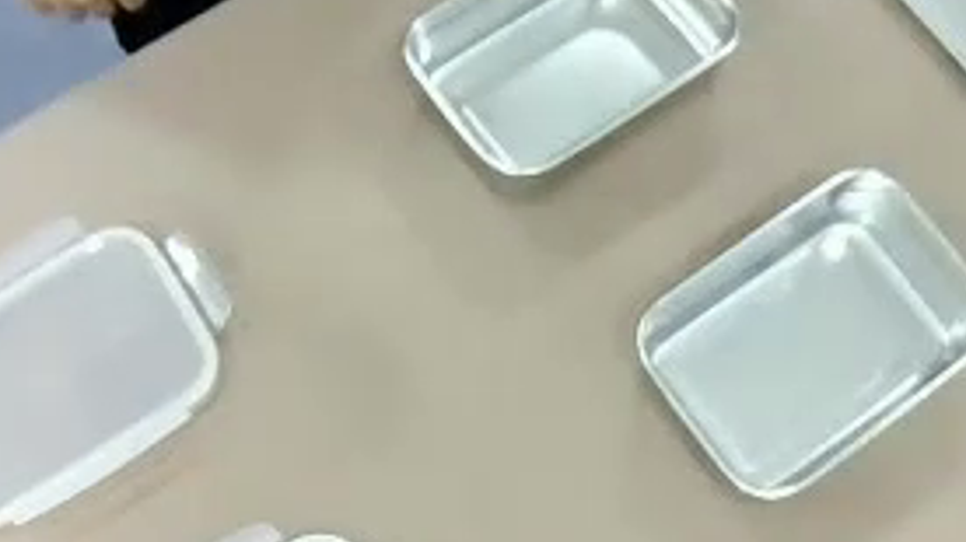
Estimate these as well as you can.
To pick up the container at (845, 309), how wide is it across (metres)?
0.183
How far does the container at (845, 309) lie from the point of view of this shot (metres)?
0.718
